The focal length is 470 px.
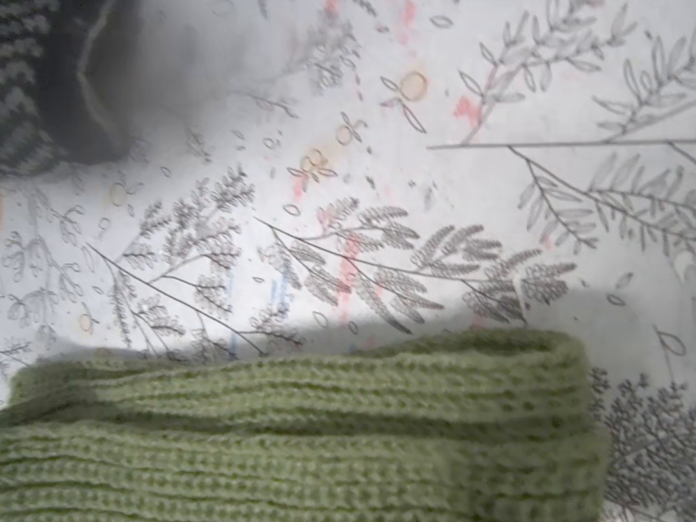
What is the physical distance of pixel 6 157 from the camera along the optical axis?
216 mm

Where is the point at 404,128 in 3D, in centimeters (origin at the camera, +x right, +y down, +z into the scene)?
(1.9, -3.9, 15.3)

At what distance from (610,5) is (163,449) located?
19.3cm

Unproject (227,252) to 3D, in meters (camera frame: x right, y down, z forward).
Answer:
(-0.042, -0.002, 0.192)

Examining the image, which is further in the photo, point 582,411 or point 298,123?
point 298,123

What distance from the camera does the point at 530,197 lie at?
0.427 ft

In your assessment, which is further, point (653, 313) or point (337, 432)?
point (337, 432)

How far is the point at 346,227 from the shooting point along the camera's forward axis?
0.164 m

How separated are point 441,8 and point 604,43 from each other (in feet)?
0.166

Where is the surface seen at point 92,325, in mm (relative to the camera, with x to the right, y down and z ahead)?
(-105, 28, 233)

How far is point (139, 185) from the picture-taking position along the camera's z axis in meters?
0.218

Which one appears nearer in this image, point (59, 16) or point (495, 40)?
point (495, 40)

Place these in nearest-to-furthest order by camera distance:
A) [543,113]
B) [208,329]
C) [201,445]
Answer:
[543,113]
[201,445]
[208,329]

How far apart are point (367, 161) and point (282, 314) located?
5.9cm

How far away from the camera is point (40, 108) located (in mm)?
197

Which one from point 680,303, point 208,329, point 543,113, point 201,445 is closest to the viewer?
point 680,303

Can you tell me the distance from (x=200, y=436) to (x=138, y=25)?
0.150 m

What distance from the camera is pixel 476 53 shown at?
14.1cm

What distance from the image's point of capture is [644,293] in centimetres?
11.1

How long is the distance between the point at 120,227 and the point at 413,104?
0.448 feet

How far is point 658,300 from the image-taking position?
109mm

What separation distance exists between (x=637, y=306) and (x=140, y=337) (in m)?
0.192

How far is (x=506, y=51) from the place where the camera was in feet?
0.446
